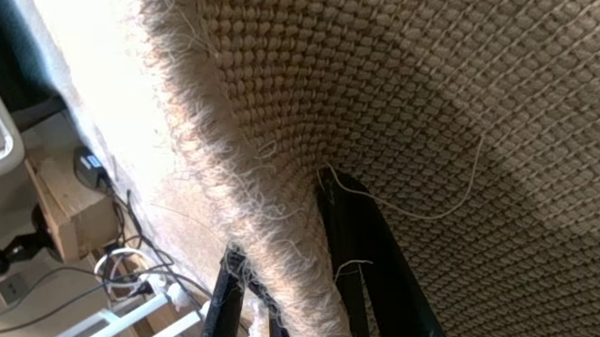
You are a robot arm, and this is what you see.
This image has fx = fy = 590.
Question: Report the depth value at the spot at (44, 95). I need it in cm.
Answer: 137.7

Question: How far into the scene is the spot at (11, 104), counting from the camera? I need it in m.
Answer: 1.364

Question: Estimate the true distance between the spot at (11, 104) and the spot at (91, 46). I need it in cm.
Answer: 60.0

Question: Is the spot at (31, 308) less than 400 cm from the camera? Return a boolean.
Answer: True

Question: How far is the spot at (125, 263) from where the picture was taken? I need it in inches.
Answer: 52.6

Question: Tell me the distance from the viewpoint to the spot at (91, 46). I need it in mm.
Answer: 891

